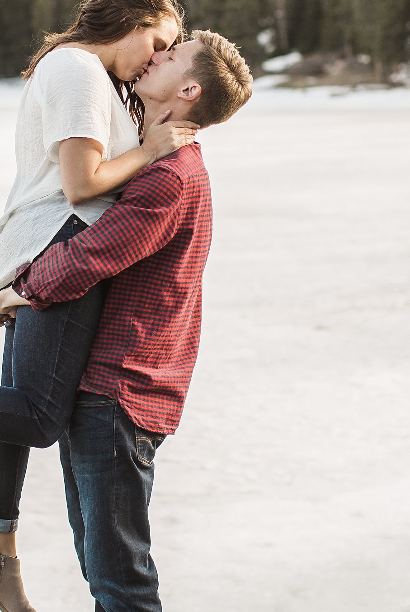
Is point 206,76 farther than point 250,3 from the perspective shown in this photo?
No

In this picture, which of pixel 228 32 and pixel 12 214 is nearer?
pixel 12 214

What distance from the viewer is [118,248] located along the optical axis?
2.33m

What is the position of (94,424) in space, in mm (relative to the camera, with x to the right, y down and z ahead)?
(-259, 274, 2473)

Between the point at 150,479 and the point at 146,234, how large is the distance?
0.65 metres

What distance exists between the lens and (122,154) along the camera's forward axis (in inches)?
96.4

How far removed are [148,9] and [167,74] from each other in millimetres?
177

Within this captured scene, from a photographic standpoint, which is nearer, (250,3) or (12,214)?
(12,214)

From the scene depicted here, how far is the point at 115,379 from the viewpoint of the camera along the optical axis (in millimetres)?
2446

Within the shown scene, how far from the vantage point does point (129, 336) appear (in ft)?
8.09

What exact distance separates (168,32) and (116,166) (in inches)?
16.5

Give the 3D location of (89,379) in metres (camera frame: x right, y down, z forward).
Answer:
(-0.27, 0.17, 2.46)

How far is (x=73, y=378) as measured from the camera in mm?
2425

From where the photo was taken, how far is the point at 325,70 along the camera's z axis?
5364cm

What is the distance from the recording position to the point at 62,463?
265 cm

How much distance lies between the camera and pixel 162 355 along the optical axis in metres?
2.54

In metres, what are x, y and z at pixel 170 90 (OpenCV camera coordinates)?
(-0.08, -0.52, 2.48)

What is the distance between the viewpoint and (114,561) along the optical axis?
2.53 meters

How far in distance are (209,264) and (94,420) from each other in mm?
7431

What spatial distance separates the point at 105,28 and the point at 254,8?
60406 mm

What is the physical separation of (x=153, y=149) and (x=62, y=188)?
0.24 meters
